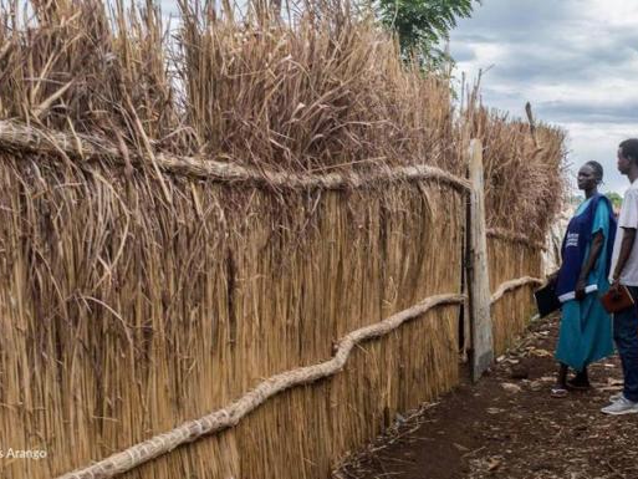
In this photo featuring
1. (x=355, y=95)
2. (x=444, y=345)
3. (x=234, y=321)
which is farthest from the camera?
(x=444, y=345)

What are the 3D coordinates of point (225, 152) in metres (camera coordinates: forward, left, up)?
(3.39, 0.39, 0.36)

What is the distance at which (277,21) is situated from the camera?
3.82 m

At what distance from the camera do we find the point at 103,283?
8.80 feet

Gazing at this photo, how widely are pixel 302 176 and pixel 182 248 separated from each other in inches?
38.9

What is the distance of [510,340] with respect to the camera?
7967 mm

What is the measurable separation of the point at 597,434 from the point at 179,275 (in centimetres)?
325

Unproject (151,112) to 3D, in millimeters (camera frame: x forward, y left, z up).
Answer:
(2959, 611, 462)

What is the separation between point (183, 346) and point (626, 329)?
3.30 metres

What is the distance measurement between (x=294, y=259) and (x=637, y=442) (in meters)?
2.55

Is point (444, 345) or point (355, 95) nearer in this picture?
point (355, 95)

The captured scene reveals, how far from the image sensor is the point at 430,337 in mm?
5754

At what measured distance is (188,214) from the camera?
3097 mm

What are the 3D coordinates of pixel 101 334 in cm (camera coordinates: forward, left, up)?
(273, 73, -32)

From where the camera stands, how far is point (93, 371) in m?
2.72

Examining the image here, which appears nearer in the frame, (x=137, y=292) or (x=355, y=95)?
(x=137, y=292)

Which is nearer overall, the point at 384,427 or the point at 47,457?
the point at 47,457

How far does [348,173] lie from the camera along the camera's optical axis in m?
4.29

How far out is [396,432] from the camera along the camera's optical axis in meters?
5.11

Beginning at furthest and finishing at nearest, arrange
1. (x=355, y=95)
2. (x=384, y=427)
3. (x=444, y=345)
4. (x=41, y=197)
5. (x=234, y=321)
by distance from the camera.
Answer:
(x=444, y=345) → (x=384, y=427) → (x=355, y=95) → (x=234, y=321) → (x=41, y=197)

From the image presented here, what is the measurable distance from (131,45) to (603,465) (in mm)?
3493

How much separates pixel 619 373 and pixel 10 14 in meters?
5.76

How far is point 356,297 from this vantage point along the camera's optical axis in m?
4.56
